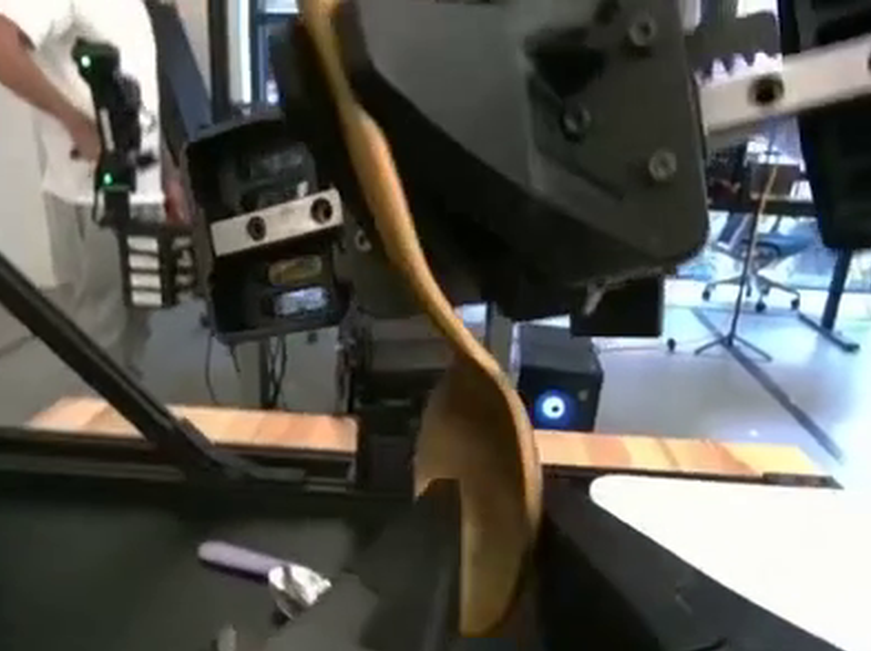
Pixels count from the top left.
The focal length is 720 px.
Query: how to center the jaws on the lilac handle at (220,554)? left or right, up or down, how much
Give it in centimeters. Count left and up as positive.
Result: [16.3, -22.2]
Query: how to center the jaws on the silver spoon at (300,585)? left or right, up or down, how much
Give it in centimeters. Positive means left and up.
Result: [9.9, -21.4]
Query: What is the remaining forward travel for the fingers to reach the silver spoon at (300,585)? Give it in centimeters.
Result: 28.3
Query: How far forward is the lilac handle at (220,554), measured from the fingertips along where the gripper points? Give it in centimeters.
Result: 32.9
